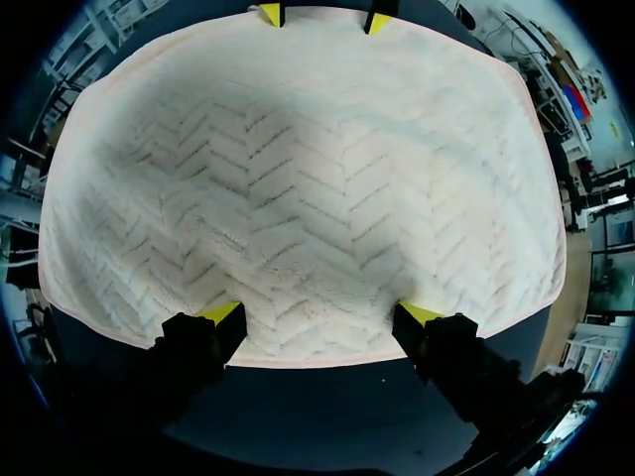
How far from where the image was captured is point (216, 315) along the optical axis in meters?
0.078

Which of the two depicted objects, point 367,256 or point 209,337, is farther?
point 367,256

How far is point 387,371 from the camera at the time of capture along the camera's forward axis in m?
0.106

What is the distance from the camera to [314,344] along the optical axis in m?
0.102

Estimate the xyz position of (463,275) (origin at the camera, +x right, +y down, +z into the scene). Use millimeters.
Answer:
(90, 25, 110)

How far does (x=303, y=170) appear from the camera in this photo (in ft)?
0.356

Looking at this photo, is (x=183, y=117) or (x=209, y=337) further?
(x=183, y=117)

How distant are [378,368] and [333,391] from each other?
3.1 centimetres

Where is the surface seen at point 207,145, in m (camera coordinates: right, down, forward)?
(-0.071, -0.057, 0.107)

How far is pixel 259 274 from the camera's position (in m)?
0.102

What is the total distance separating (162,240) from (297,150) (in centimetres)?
9.8

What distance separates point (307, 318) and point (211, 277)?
5.6 centimetres

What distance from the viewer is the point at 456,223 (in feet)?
0.365

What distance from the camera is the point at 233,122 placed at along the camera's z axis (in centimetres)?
11.0

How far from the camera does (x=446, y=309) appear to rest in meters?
0.107

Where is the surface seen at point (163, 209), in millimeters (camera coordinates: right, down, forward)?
(-98, -16, 101)

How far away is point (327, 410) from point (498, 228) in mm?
175

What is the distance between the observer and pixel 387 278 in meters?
0.106

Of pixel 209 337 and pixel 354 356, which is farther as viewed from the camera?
pixel 354 356

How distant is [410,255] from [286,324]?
0.077 metres

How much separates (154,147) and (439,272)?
210 millimetres
